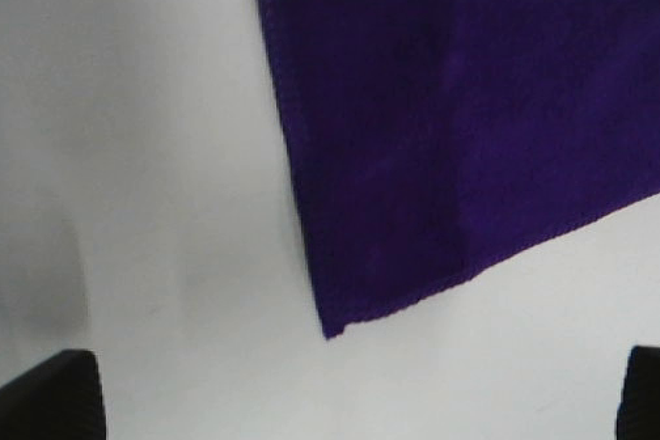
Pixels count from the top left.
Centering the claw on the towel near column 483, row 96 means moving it 3 centimetres right and 4 centimetres up.
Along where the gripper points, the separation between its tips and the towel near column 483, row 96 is 8 centimetres.
